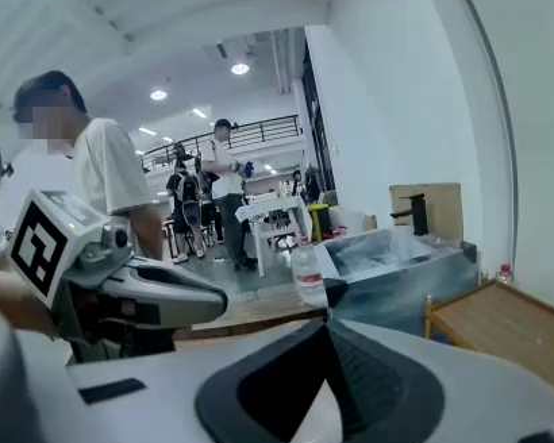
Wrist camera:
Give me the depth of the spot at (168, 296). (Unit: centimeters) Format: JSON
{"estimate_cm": 15.8}
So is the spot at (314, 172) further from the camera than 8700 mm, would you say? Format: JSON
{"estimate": false}
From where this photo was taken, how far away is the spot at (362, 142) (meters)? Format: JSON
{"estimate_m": 1.443}
